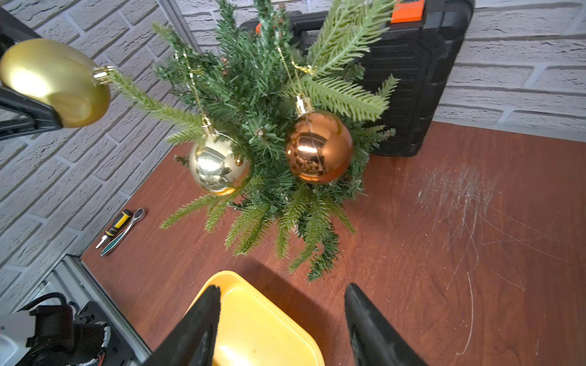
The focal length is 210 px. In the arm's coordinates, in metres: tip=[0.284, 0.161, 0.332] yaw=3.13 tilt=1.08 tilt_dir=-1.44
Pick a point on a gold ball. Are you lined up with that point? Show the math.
Gold ball: pixel (45, 69)
Going straight down, the gripper lands at: (333, 320)
Error right in the image ≈ -0.145 m
Error up in the image ≈ 0.122 m
Image right, in the arm's axes = (cos(yaw), sin(yaw)) = (cos(3.13), sin(3.13)) = (-1.000, 0.012)
Image up, in the arm's axes = (-sin(yaw), cos(yaw)) = (-0.012, -1.000)
Move = error right * image right + error up * image up = -0.145 * (-1.000, 0.012) + 0.122 * (-0.012, -1.000) = (0.144, -0.124) m
Goal = tip + move = (0.284, 0.161) + (0.144, -0.124) = (0.428, 0.037) m
Distance to move = sqrt(0.144^2 + (-0.124)^2) = 0.190 m
Lined up (within 0.02 m)? 0.190 >= 0.02, so no
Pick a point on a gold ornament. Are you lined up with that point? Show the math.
Gold ornament: pixel (220, 170)
Going straight down, the gripper lands at: (333, 320)
Error right in the image ≈ -0.061 m
Error up in the image ≈ 0.092 m
Image right, in the arm's axes = (cos(yaw), sin(yaw)) = (cos(3.13), sin(3.13)) = (-1.000, 0.012)
Image up, in the arm's axes = (-sin(yaw), cos(yaw)) = (-0.012, -1.000)
Move = error right * image right + error up * image up = -0.061 * (-1.000, 0.012) + 0.092 * (-0.012, -1.000) = (0.060, -0.093) m
Goal = tip + move = (0.284, 0.161) + (0.060, -0.093) = (0.344, 0.068) m
Distance to move = sqrt(0.060^2 + (-0.093)^2) = 0.111 m
Lined up (within 0.02 m)? 0.111 >= 0.02, so no
